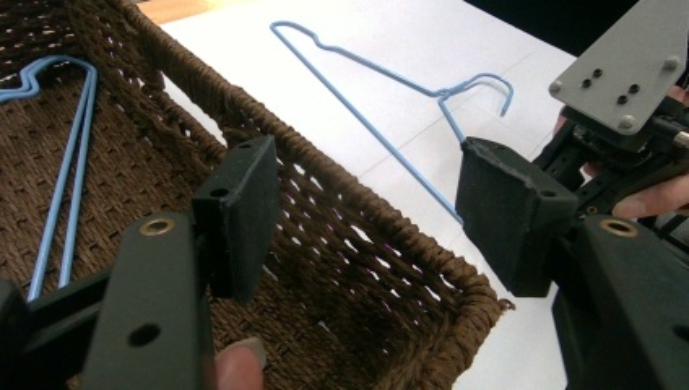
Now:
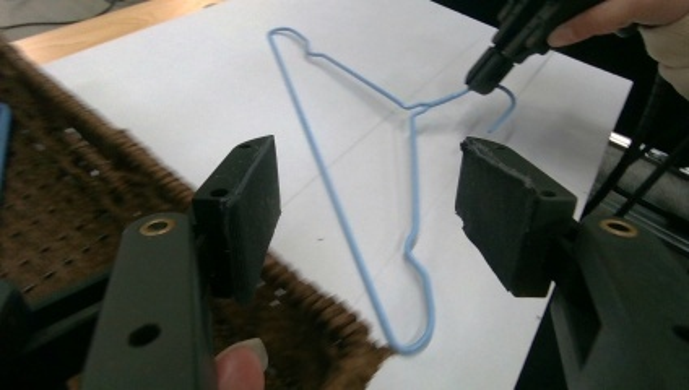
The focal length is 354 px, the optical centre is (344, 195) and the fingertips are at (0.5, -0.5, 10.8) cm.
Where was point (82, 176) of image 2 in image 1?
[159, 139]
